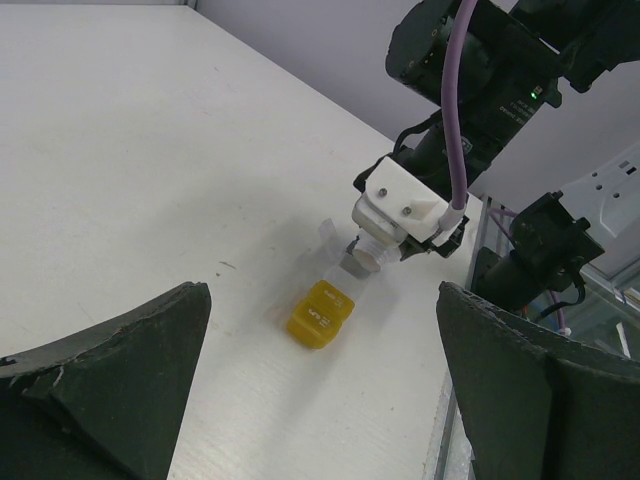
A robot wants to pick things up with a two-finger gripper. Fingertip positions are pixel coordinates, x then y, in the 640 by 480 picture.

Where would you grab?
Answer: [[289, 298], [345, 341]]

